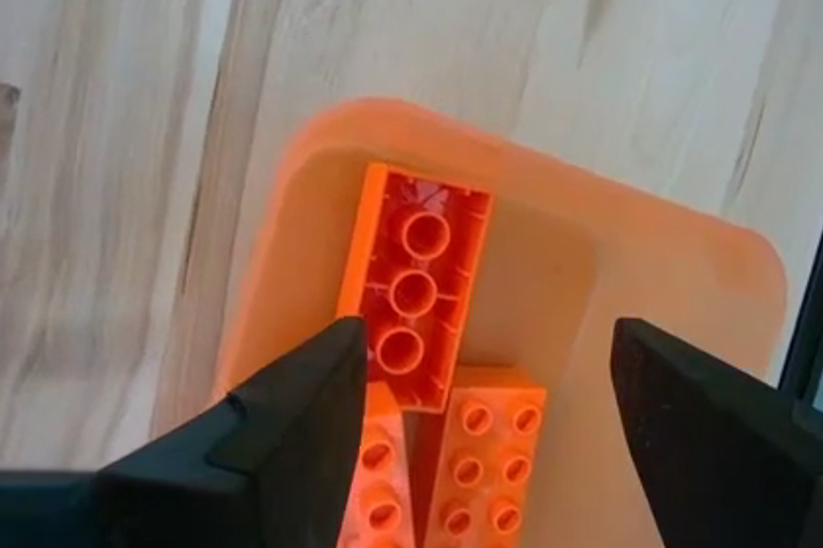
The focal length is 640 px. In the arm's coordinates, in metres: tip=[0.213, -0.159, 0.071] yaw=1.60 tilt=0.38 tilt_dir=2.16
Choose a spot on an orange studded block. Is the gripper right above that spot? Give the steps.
Orange studded block: pixel (423, 217)
Going straight down, the gripper lands at: (405, 279)
Offset right in the image ≈ 0.006 m
Offset up in the image ≈ 0.016 m
Image right, in the arm's axes = (cos(yaw), sin(yaw)) = (cos(1.60), sin(1.60)) = (-0.029, 1.000)
Image up, in the arm's axes = (-sin(yaw), cos(yaw)) = (-1.000, -0.029)
Move = offset right * image right + offset up * image up = 0.006 * (-0.029, 1.000) + 0.016 * (-1.000, -0.029) = (-0.016, 0.006) m
New position = tip + move = (0.213, -0.159) + (-0.016, 0.006) = (0.197, -0.153) m
Distance to move = sqrt((-0.016)^2 + 0.006^2) = 0.017 m
Lined up (within 0.02 m)? 0.017 < 0.02, so yes
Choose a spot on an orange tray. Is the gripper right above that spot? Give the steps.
Orange tray: pixel (602, 254)
Going straight down, the gripper lands at: (405, 279)
Offset right in the image ≈ 0.080 m
Offset up in the image ≈ -0.003 m
Image right, in the arm's axes = (cos(yaw), sin(yaw)) = (cos(1.60), sin(1.60)) = (-0.029, 1.000)
Image up, in the arm's axes = (-sin(yaw), cos(yaw)) = (-1.000, -0.029)
Move = offset right * image right + offset up * image up = 0.080 * (-0.029, 1.000) + (-0.003) * (-1.000, -0.029) = (0.001, 0.080) m
New position = tip + move = (0.213, -0.159) + (0.001, 0.080) = (0.214, -0.079) m
Distance to move = sqrt(0.001^2 + 0.080^2) = 0.080 m
Lined up (within 0.02 m)? 0.080 >= 0.02, so no
